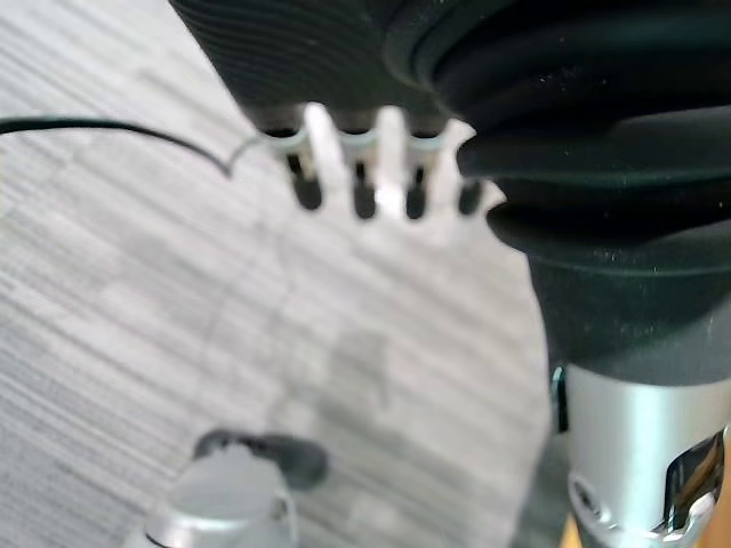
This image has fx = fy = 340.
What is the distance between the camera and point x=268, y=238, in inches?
about 23.9 inches
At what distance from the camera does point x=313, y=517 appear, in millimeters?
about 498 millimeters
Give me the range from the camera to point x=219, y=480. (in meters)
about 0.278 meters
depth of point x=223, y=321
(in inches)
about 21.4 inches
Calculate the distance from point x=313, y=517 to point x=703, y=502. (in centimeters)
about 53.1 centimeters
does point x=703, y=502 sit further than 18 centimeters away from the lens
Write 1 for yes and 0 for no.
0
